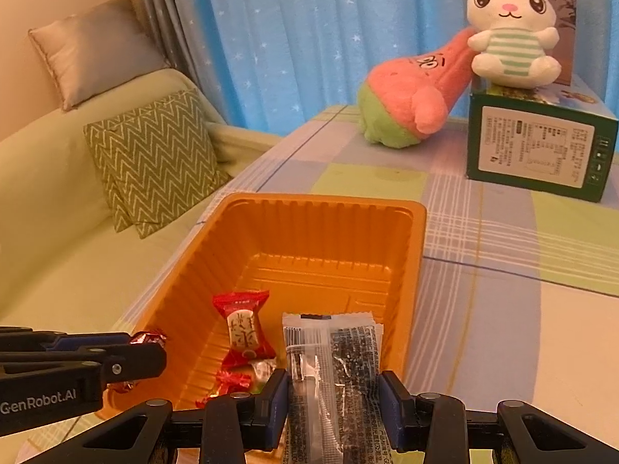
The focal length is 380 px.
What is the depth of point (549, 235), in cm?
39.0
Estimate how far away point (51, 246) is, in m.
0.994
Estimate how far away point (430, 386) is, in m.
0.289
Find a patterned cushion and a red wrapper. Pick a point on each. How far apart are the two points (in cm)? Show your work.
Patterned cushion: at (152, 153), depth ≈ 101.7 cm
Red wrapper: at (239, 309), depth ≈ 31.1 cm
Offset across the image ≈ 63.8 cm
Depth offset = 101.7 - 31.1 = 70.6 cm
Total distance = √(offset across the image² + depth offset²) = √(63.8² + 70.6²) = 95.2 cm
